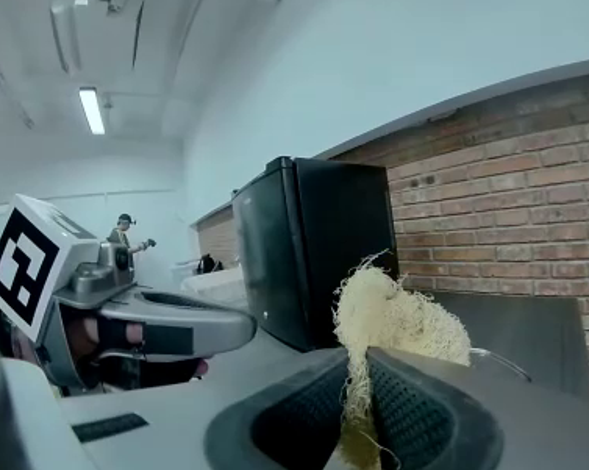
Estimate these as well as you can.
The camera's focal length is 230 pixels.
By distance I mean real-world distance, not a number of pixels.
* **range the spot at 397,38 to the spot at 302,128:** 661 mm
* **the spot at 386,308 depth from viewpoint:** 108 mm
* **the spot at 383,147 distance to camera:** 945 mm
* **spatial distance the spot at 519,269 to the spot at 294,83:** 1435 mm
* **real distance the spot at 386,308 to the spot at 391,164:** 955 mm
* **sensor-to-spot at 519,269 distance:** 525 mm
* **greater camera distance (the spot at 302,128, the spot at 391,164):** the spot at 302,128
